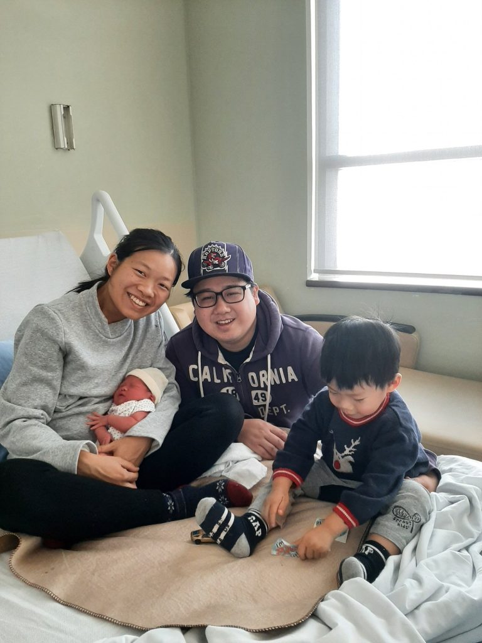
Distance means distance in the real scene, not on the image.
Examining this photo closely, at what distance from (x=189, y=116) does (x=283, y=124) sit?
587 mm

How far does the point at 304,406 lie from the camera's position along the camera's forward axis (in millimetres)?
1596

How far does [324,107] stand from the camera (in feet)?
8.30

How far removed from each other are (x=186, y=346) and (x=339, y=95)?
5.15ft

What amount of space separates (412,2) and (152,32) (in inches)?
48.8

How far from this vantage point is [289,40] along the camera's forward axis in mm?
2551

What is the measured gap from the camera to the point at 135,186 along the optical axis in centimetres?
265

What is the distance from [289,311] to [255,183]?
71 cm

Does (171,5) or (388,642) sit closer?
(388,642)

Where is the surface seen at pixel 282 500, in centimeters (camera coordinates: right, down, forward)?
(9, 40, 118)

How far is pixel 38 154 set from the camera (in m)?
2.17

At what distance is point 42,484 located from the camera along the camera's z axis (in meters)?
1.11

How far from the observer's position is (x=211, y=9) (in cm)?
275

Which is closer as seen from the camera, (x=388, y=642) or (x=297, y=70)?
(x=388, y=642)

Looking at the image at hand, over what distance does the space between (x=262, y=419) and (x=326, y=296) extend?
1254 millimetres

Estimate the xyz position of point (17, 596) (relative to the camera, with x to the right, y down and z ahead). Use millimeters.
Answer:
(-416, 513, 985)

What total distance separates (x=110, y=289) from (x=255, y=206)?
1609 millimetres

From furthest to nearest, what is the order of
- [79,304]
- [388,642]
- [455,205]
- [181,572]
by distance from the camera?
[455,205], [79,304], [181,572], [388,642]

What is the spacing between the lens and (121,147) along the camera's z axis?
254 cm

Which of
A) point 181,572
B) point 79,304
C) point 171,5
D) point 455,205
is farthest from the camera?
point 171,5

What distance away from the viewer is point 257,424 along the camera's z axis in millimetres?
1482

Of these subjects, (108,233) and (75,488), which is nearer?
(75,488)

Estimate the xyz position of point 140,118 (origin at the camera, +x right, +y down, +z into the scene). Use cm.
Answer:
(-50, -101, 262)
